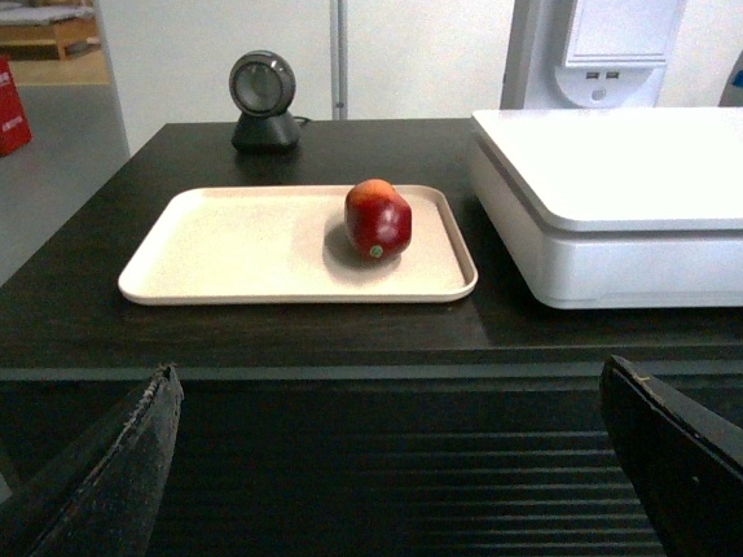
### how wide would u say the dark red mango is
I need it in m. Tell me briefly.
Around 0.058 m across.

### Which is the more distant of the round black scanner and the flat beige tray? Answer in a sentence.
The round black scanner is further.

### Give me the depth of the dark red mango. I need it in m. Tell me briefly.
0.444 m or so.

